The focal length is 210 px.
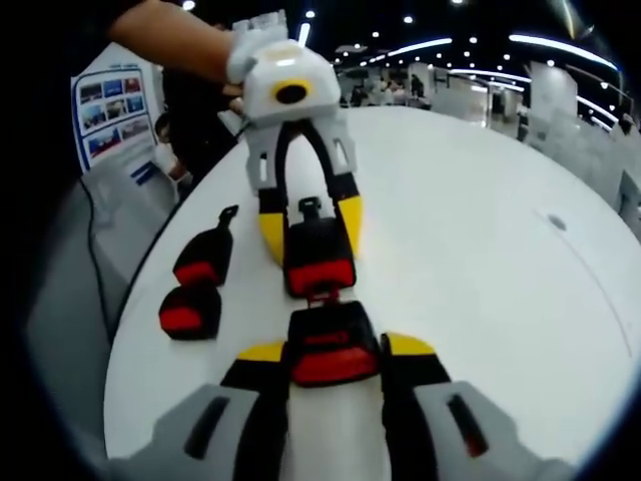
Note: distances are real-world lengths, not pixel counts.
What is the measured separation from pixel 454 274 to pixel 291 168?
337 mm

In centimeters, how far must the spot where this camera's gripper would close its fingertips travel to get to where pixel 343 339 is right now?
2.8

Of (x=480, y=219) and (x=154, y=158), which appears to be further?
(x=154, y=158)

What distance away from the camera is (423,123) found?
0.677 meters

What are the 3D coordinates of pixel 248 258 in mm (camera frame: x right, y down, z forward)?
(-80, 12, 204)

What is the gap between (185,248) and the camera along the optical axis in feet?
0.586

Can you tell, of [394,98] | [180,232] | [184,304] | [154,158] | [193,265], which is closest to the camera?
[184,304]

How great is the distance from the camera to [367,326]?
110 millimetres

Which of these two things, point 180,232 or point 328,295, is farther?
point 180,232

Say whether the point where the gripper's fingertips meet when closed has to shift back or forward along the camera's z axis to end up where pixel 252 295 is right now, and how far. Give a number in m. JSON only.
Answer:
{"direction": "forward", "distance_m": 0.042}

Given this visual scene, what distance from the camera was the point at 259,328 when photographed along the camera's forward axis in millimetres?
143

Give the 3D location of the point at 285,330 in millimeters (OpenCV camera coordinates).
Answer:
(-30, 59, 140)

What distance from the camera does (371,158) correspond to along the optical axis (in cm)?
37.5

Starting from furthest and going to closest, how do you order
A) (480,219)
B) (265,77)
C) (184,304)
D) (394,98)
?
(394,98)
(480,219)
(184,304)
(265,77)

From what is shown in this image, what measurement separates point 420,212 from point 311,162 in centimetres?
25.3

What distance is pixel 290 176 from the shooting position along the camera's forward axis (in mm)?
350

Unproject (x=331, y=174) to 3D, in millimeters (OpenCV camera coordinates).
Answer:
(3, -60, 170)

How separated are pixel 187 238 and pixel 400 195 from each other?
0.969 feet

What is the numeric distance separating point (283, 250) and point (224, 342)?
0.290 feet

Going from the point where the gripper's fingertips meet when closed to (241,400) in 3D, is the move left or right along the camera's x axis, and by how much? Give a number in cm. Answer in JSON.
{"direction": "left", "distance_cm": 3.2}

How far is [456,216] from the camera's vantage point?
212 millimetres

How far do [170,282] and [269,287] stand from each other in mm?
131

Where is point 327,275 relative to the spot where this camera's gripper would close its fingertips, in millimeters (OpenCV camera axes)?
(-4, -42, 18)

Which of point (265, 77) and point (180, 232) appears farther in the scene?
point (180, 232)

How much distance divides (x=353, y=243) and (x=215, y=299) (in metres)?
0.122

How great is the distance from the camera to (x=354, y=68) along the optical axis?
4.249 m

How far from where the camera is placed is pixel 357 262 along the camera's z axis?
7.15 inches
